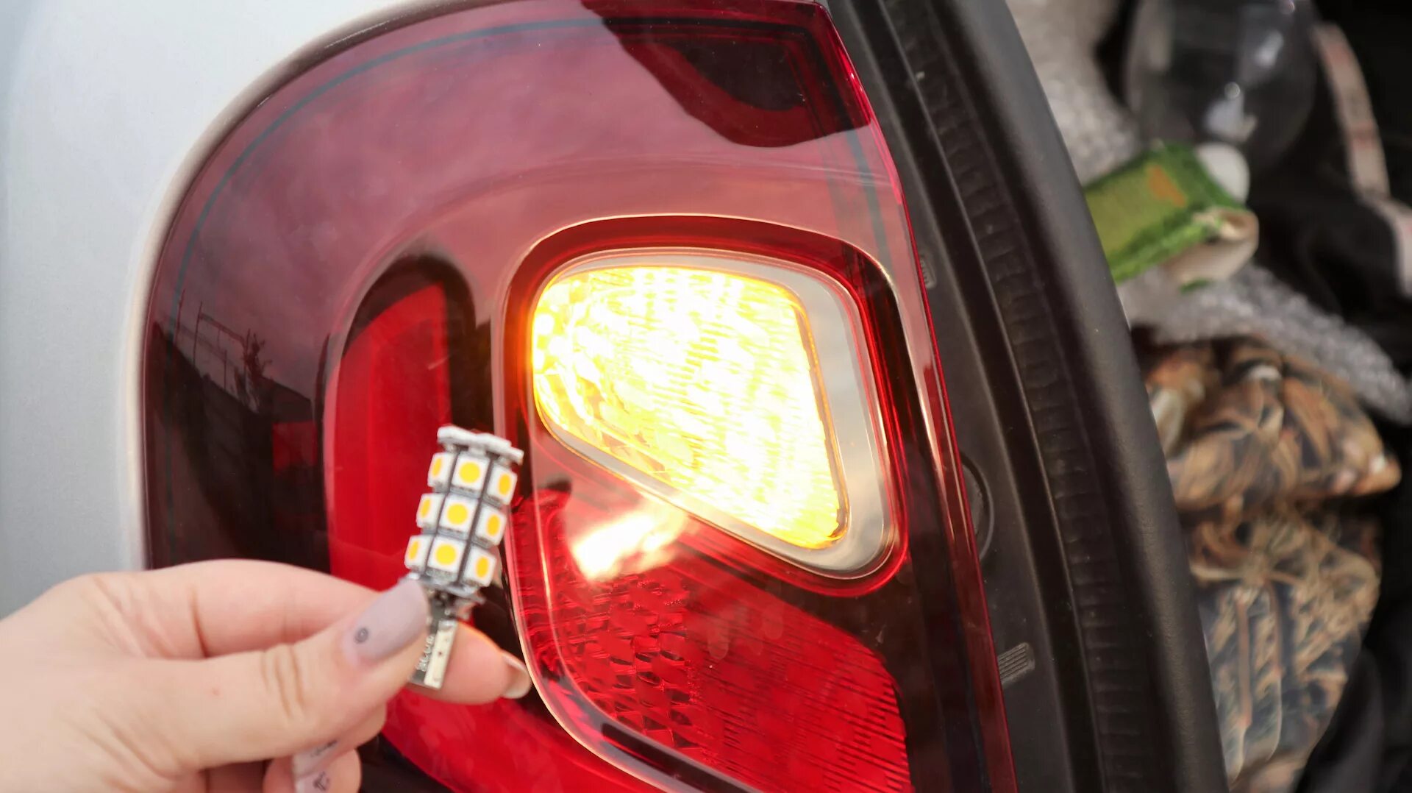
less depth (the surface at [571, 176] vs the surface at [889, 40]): the surface at [571, 176]
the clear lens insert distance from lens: 13.9 in
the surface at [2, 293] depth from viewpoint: 14.7 in
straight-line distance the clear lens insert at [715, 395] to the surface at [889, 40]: 6.5 in
